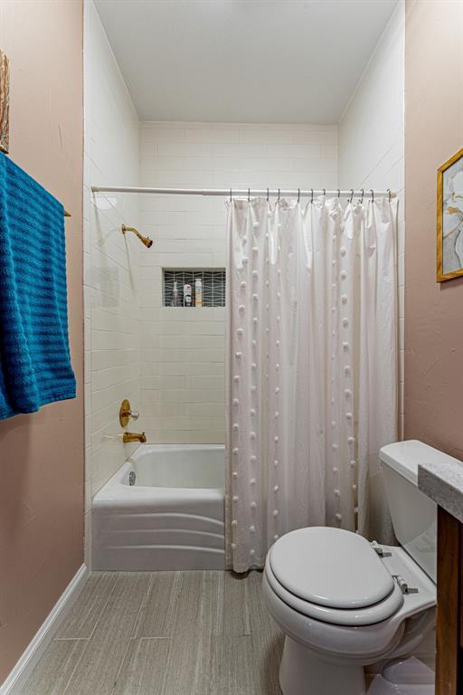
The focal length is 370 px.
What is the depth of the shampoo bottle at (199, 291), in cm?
268.2
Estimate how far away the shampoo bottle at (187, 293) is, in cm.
269.3
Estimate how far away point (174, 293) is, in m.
2.709
